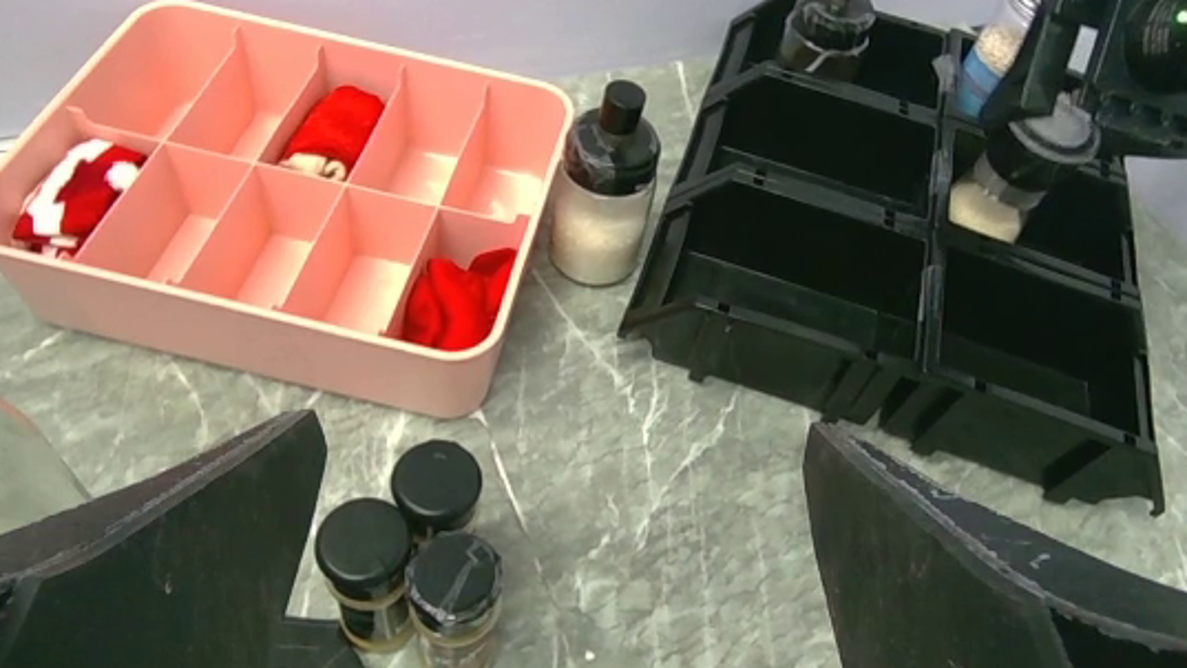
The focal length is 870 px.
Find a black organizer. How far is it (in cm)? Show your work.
Location: (807, 275)
Edge pixels: (684, 158), (1141, 312)
Span in pixels = √((1141 − 684)² + (312 − 158)²) = 482 px
Real span ≈ 31.9 cm
Depth = focal length × real span ÷ span in pixels = 870 × 31.9 ÷ 482 = 57.6 cm
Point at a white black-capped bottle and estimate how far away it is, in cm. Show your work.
Location: (832, 18)
Edge pixels: (797, 3), (871, 25)
Span in pixels = √((871 − 797)² + (25 − 3)²) = 77 px
Real span ≈ 5.8 cm
Depth = focal length × real span ÷ span in pixels = 870 × 5.8 ÷ 77 = 65.5 cm
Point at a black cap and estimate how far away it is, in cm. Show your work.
Location: (365, 540)
Edge pixels: (342, 504), (386, 591)
Span in pixels = √((386 − 342)² + (591 − 504)²) = 97 px
Real span ≈ 4.2 cm
Depth = focal length × real span ÷ span in pixels = 870 × 4.2 ÷ 97 = 37.7 cm
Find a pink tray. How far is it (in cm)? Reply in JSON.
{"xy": [233, 262], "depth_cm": 53.3}
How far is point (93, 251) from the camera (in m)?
0.487
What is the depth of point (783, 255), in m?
0.606
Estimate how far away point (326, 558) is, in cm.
36.1
